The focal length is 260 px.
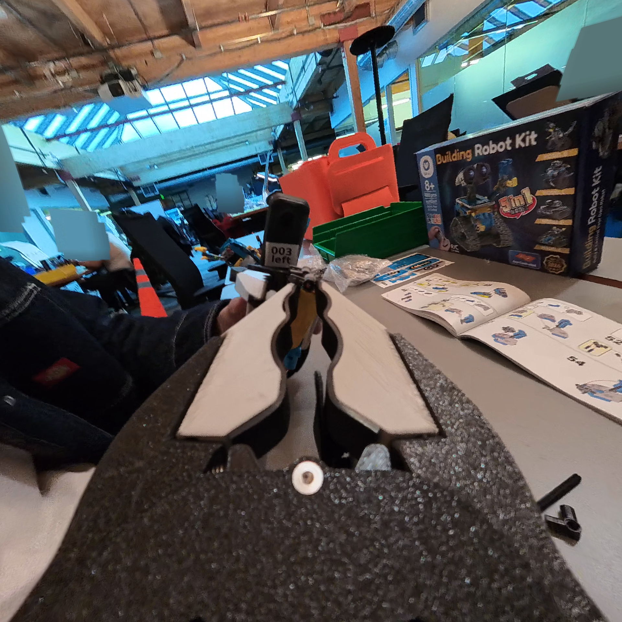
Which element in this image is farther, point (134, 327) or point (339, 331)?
point (134, 327)

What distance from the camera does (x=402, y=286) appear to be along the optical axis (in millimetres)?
507

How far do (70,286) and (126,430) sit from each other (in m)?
4.138

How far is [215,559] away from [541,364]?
333mm

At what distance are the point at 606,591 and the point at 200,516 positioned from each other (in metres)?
0.222

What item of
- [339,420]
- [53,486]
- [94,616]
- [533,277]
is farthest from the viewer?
[533,277]

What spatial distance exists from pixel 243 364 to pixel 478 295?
402mm

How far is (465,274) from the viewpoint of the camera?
49.2 centimetres

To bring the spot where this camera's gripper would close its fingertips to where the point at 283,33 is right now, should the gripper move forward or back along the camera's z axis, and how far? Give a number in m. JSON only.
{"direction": "forward", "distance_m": 3.861}

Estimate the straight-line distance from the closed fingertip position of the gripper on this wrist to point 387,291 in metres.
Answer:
0.394

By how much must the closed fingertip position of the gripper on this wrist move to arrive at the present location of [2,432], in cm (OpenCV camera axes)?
(-29.6, 13.2, 9.9)

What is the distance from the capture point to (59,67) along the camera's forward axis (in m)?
3.444

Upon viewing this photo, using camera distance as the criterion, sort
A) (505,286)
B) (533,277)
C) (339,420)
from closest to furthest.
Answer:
(339,420) → (505,286) → (533,277)

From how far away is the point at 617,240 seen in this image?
45.6 cm

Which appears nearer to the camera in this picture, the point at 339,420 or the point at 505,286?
the point at 339,420

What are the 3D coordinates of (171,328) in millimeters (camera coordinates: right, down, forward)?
(-206, 26, 386)

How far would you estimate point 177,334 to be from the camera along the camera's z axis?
0.377 meters

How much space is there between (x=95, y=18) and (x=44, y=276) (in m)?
3.284

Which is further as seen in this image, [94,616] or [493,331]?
[493,331]

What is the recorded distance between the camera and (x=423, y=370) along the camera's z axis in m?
0.080

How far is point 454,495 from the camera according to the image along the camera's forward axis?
0.160ft

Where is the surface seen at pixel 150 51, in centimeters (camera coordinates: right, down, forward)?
(-228.0, -368.1, 369.9)

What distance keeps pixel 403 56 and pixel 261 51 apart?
2685 millimetres

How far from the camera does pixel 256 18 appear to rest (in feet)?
12.550

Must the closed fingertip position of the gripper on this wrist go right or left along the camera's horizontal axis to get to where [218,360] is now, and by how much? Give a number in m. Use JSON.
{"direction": "left", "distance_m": 0.029}

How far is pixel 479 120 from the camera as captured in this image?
160.03 inches

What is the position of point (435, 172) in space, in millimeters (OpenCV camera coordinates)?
(262, -291, 550)
